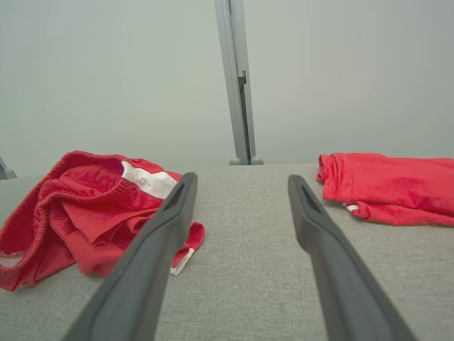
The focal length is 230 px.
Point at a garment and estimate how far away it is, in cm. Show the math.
Pixel: (77, 220)
Edges: (28, 285), (125, 158)
Apparent span = √((125 − 28)² + (285 − 158)²) = 160 px
Physical span ≈ 16.2 cm
Depth = focal length × physical span / apparent span = 230 × 16.2 / 160 = 23.3 cm
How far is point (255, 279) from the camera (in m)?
0.216
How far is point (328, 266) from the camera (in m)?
0.068
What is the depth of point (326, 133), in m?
0.665
